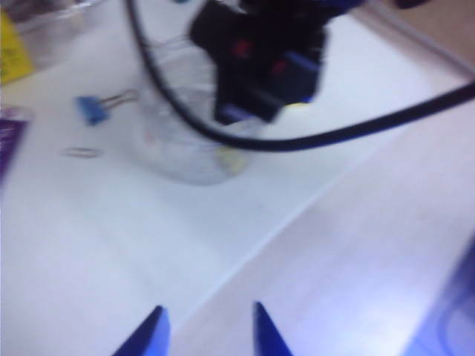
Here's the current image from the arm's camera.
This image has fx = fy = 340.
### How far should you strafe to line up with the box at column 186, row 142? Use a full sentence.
To be in line with the box at column 186, row 142, the fingertips should slide 4.3 cm left.

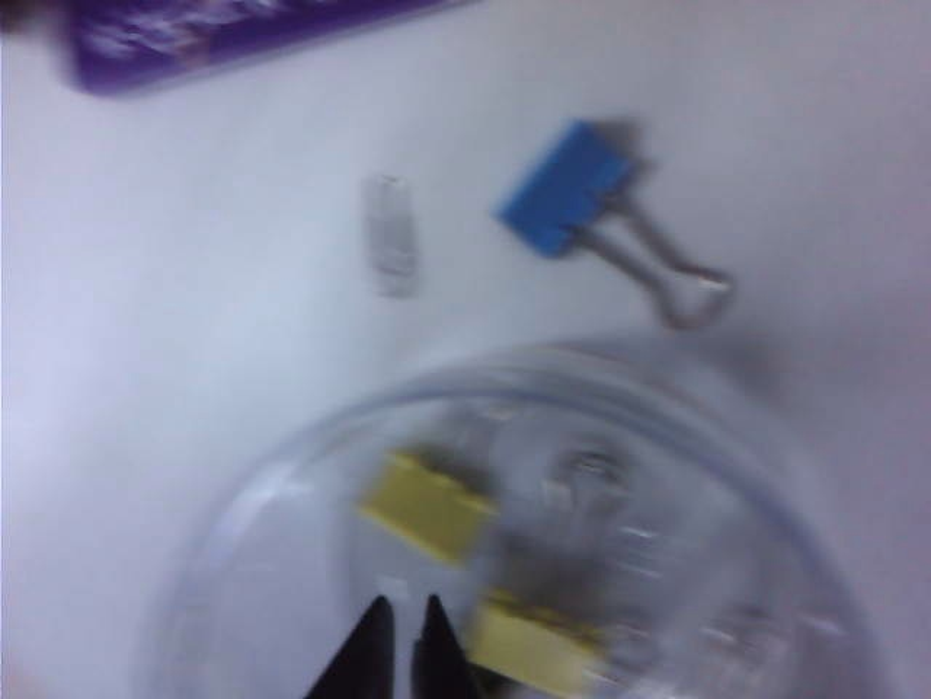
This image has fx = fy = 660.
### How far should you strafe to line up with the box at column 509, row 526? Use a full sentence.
To be in line with the box at column 509, row 526, the fingertips should slide 1.6 cm right.

